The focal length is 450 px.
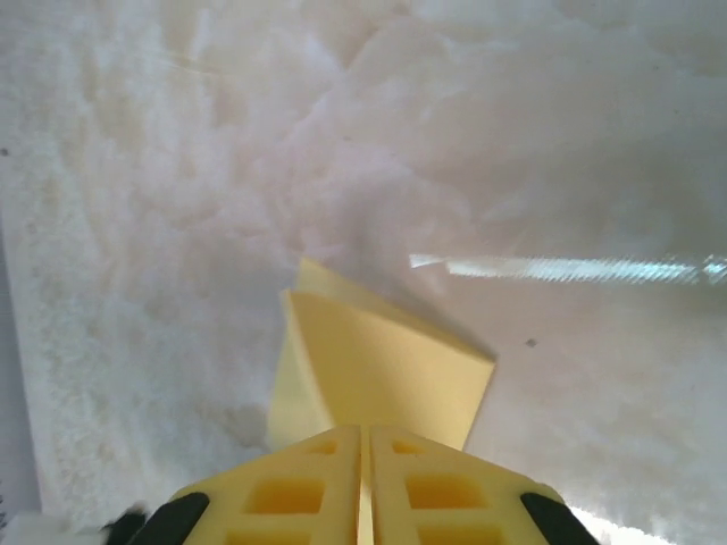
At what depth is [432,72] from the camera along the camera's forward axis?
14.3 centimetres

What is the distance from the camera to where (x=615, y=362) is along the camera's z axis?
0.389ft

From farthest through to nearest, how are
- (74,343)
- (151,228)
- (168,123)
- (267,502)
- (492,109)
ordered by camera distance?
(74,343)
(151,228)
(168,123)
(492,109)
(267,502)

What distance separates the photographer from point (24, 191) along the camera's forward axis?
45.9cm

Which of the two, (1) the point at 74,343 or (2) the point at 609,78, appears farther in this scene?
(1) the point at 74,343

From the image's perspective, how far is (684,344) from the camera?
4.26 inches

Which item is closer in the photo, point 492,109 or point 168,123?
point 492,109

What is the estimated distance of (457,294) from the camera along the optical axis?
14.7 centimetres

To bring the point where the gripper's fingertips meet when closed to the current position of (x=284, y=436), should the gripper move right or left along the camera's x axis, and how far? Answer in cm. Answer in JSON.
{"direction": "left", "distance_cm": 3.9}

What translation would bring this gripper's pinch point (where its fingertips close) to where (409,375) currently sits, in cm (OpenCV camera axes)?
(1.4, -0.3, 5.5)

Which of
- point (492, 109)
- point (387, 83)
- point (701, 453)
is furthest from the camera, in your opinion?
point (387, 83)

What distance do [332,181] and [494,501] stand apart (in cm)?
13.8

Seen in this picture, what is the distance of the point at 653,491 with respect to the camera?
116mm

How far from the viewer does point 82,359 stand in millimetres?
403

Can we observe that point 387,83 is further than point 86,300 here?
No

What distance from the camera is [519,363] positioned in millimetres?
136

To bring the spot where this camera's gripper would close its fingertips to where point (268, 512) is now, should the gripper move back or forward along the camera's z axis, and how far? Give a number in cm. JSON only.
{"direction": "back", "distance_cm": 2.3}

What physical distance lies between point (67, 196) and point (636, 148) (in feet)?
1.370

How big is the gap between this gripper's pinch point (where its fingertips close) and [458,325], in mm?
66

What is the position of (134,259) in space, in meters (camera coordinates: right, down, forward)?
(-0.157, -0.012, 0.303)

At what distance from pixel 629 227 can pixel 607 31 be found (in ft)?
0.162

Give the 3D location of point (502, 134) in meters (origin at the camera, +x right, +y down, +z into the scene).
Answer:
(0.041, -0.042, 0.131)

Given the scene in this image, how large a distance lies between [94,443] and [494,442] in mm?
408

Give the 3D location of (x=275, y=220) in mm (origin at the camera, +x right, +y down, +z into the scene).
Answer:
(-40, -26, 202)

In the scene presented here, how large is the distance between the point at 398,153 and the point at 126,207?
0.228 m

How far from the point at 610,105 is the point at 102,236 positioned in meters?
0.343

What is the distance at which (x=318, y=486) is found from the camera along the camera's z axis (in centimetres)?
6.8
